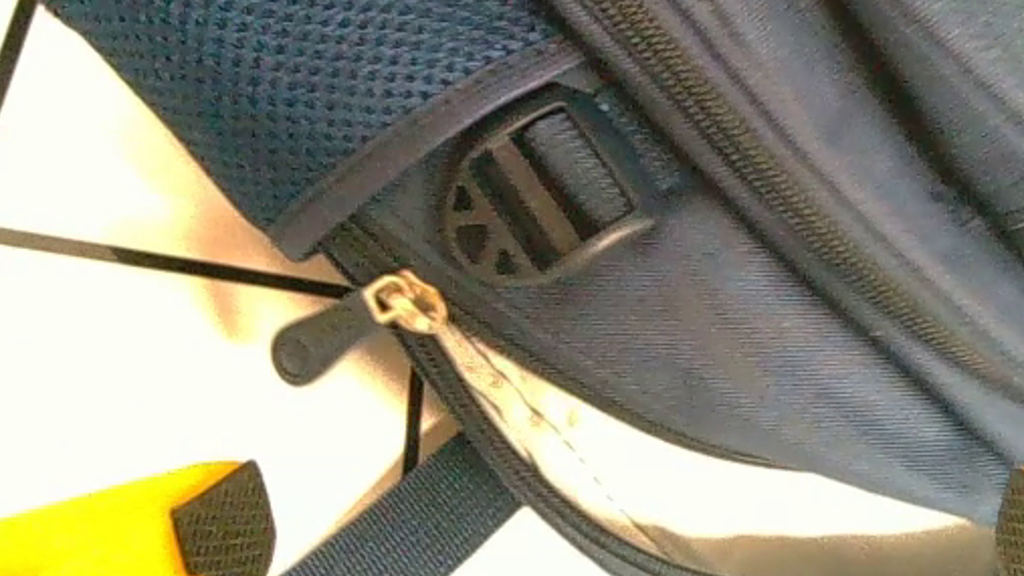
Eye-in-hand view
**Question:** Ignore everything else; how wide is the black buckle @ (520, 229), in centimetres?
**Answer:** Maybe 3.6 centimetres.

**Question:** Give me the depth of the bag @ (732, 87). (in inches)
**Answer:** I'd estimate 5.1 inches.

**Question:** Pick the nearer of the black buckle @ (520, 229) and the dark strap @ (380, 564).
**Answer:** The black buckle, it seems.

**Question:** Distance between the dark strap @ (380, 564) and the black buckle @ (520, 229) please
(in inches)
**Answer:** They're about 3.8 inches apart.

